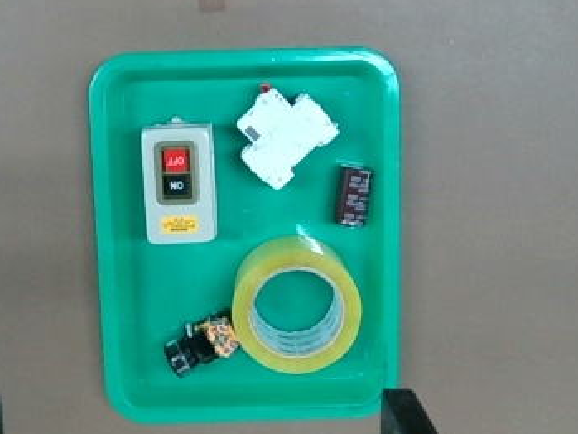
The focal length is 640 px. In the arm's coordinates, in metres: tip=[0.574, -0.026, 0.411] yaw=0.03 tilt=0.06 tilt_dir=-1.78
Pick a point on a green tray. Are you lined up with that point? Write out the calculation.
Green tray: pixel (158, 287)
Spot straight below the gripper: (230, 165)
Error right in the picture ≈ -0.068 m
Error up in the picture ≈ -0.113 m
Picture right, in the arm's axes = (cos(yaw), sin(yaw)) = (cos(0.03), sin(0.03)) = (1.000, 0.030)
Picture up, in the arm's axes = (-sin(yaw), cos(yaw)) = (-0.030, 1.000)
Move = error right × picture right + error up × picture up = -0.068 × (1.000, 0.030) + (-0.113) × (-0.030, 1.000) = (-0.065, -0.115) m
Goal = tip + move = (0.574, -0.026) + (-0.065, -0.115) = (0.509, -0.141) m
Length of the move = √((-0.065)² + (-0.115)²) = 0.132 m
Lined up (within 0.02 m)? 0.132 ≥ 0.02, so no
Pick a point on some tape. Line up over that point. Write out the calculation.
Tape: pixel (305, 352)
Spot straight below the gripper: (230, 165)
Error right in the picture ≈ 0.063 m
Error up in the picture ≈ -0.159 m
Picture right, in the arm's axes = (cos(yaw), sin(yaw)) = (cos(0.03), sin(0.03)) = (1.000, 0.030)
Picture up, in the arm's axes = (-sin(yaw), cos(yaw)) = (-0.030, 1.000)
Move = error right × picture right + error up × picture up = 0.063 × (1.000, 0.030) + (-0.159) × (-0.030, 1.000) = (0.068, -0.157) m
Goal = tip + move = (0.574, -0.026) + (0.068, -0.157) = (0.642, -0.183) m
Length of the move = √(0.068² + (-0.157)²) = 0.171 m
Lined up before moving (within 0.02 m)? 0.171 ≥ 0.02, so no
